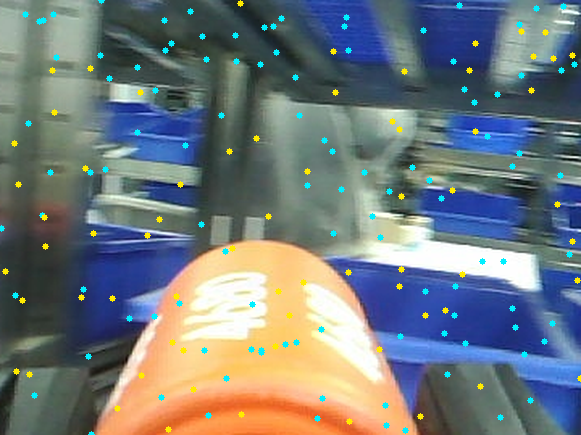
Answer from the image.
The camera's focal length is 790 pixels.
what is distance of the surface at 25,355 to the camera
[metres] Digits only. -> 0.771
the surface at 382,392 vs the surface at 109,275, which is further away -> surface at 109,275
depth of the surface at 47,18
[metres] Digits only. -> 0.740
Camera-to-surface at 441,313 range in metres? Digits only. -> 1.140
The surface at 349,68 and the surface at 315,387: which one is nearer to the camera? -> surface at 315,387
